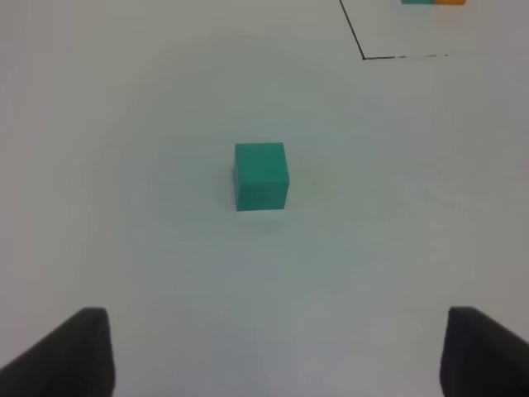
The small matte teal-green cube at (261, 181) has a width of 4 centimeters.
